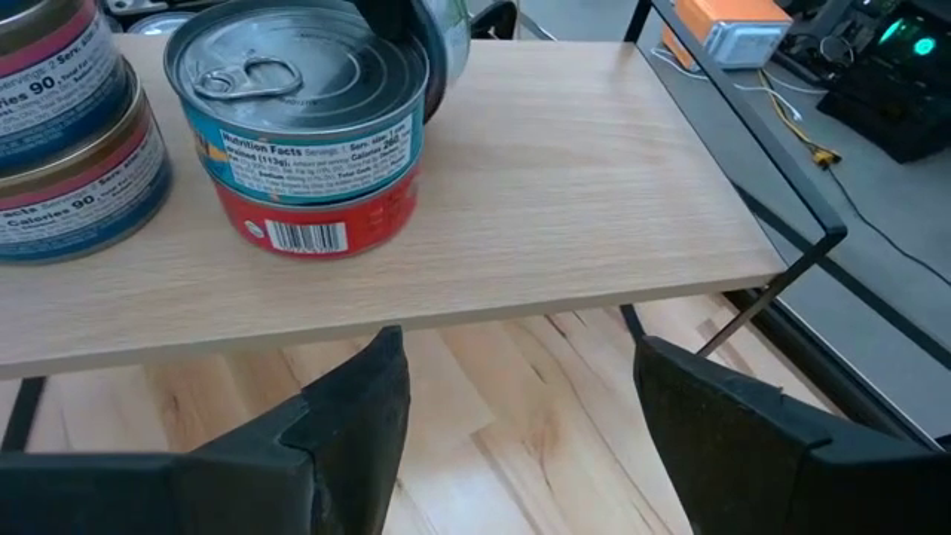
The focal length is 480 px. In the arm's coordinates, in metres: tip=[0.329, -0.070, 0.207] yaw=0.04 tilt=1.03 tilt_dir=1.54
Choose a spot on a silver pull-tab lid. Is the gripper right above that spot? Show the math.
Silver pull-tab lid: at (223, 83)
Spot straight below the gripper: (489, 446)
Offset right in the image: about -0.092 m
Offset up in the image: about 0.085 m
Image right, in the arm's axes = (cos(yaw), sin(yaw)) = (cos(0.04), sin(0.04)) = (0.999, 0.040)
Image up, in the arm's axes = (-sin(yaw), cos(yaw)) = (-0.040, 0.999)
Move = offset right * image right + offset up * image up = -0.092 * (0.999, 0.040) + 0.085 * (-0.040, 0.999) = (-0.095, 0.081) m
Target = tip + move = (0.329, -0.070) + (-0.095, 0.081) = (0.234, 0.011) m
Distance to move = sqrt((-0.095)^2 + 0.081^2) = 0.125 m
Lined up (within 0.02 m)? 0.125 >= 0.02, so no
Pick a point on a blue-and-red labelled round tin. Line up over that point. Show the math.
Blue-and-red labelled round tin: at (80, 201)
Spot straight below the gripper: (489, 446)
Offset right in the image: about -0.142 m
Offset up in the image: about 0.064 m
Image right, in the arm's axes = (cos(yaw), sin(yaw)) = (cos(0.04), sin(0.04)) = (0.999, 0.040)
Image up, in the arm's axes = (-sin(yaw), cos(yaw)) = (-0.040, 0.999)
Move = offset right * image right + offset up * image up = -0.142 * (0.999, 0.040) + 0.064 * (-0.040, 0.999) = (-0.144, 0.058) m
Target = tip + move = (0.329, -0.070) + (-0.144, 0.058) = (0.185, -0.012) m
Distance to move = sqrt((-0.144)^2 + 0.058^2) = 0.155 m
Lined up already (within 0.02 m)? 0.155 >= 0.02, so no
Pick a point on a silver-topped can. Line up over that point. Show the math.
Silver-topped can: at (299, 89)
Spot straight below the gripper: (489, 446)
Offset right in the image: about -0.070 m
Offset up in the image: about 0.090 m
Image right, in the arm's axes = (cos(yaw), sin(yaw)) = (cos(0.04), sin(0.04)) = (0.999, 0.040)
Image up, in the arm's axes = (-sin(yaw), cos(yaw)) = (-0.040, 0.999)
Move = offset right * image right + offset up * image up = -0.070 * (0.999, 0.040) + 0.090 * (-0.040, 0.999) = (-0.074, 0.087) m
Target = tip + move = (0.329, -0.070) + (-0.074, 0.087) = (0.255, 0.017) m
Distance to move = sqrt((-0.074)^2 + 0.087^2) = 0.114 m
Lined up already (within 0.02 m)? 0.114 >= 0.02, so no
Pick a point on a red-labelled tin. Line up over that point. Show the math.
Red-labelled tin: at (324, 231)
Spot straight below the gripper: (489, 446)
Offset right in the image: about -0.062 m
Offset up in the image: about 0.065 m
Image right, in the arm's axes = (cos(yaw), sin(yaw)) = (cos(0.04), sin(0.04)) = (0.999, 0.040)
Image up, in the arm's axes = (-sin(yaw), cos(yaw)) = (-0.040, 0.999)
Move = offset right * image right + offset up * image up = -0.062 * (0.999, 0.040) + 0.065 * (-0.040, 0.999) = (-0.065, 0.062) m
Target = tip + move = (0.329, -0.070) + (-0.065, 0.062) = (0.264, -0.008) m
Distance to move = sqrt((-0.065)^2 + 0.062^2) = 0.090 m
Lined up already (within 0.02 m)? 0.090 >= 0.02, so no
